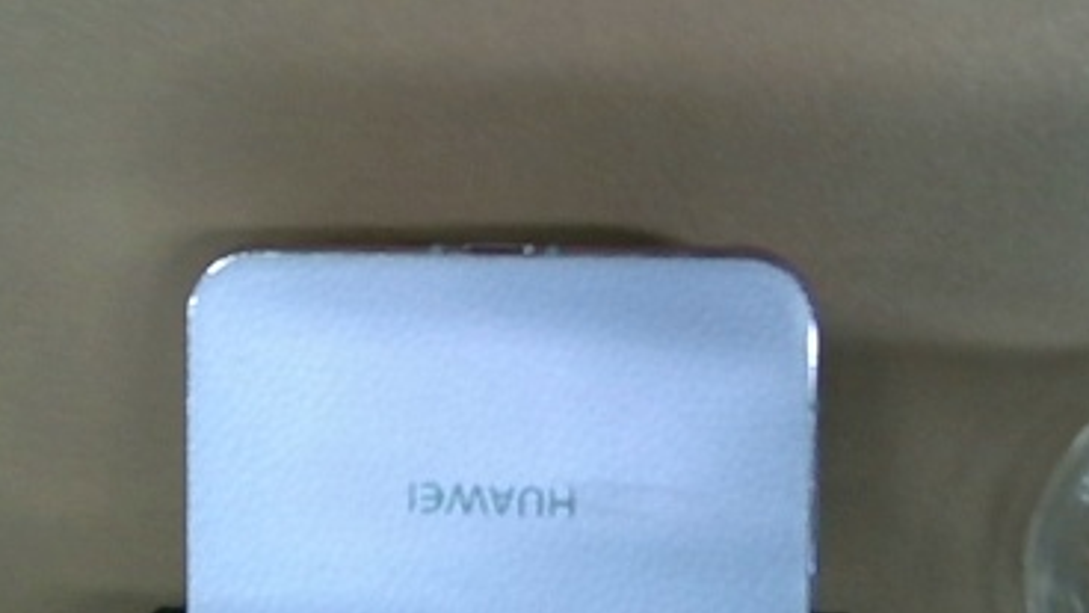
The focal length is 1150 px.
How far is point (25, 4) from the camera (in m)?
0.147
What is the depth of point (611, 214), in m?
0.159
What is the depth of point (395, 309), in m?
0.137
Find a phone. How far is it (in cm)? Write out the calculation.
Pixel: (501, 487)
Endpoints: (190, 596), (809, 596)
Apparent size = 809 - 190 = 619 px
Real size ~ 7.4 cm
Distance = focal length * real size / apparent size = 1150 * 7.4 / 619 = 13.7 cm
